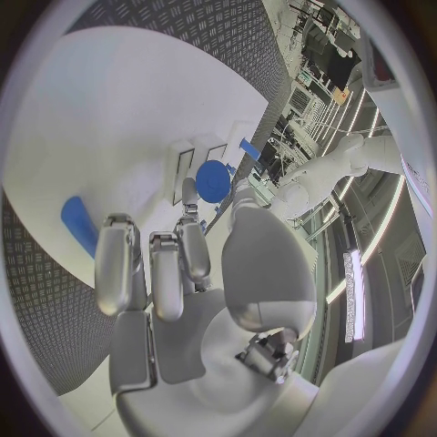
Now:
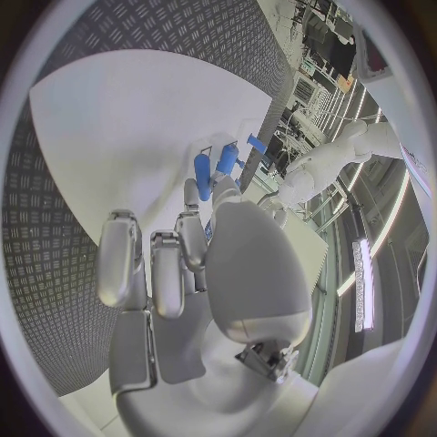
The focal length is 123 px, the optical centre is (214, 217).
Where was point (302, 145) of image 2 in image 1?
[296, 153]
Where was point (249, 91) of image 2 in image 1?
[244, 90]
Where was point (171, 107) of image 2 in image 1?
[143, 98]
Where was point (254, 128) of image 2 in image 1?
[247, 132]
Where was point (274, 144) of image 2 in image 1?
[267, 151]
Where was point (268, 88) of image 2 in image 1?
[265, 91]
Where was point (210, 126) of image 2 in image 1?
[196, 124]
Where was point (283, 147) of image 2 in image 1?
[276, 155]
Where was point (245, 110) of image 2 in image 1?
[238, 111]
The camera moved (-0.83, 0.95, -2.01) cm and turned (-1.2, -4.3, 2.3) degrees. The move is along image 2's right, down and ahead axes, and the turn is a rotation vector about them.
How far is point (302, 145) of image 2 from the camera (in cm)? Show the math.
Match in image 1: (296, 153)
Lens distortion: too large to triangulate
Depth by eye ≈ 61.6 cm
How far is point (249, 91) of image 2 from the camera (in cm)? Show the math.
Match in image 1: (244, 90)
Lens distortion: too large to triangulate
Depth by eye ≈ 14.5 cm
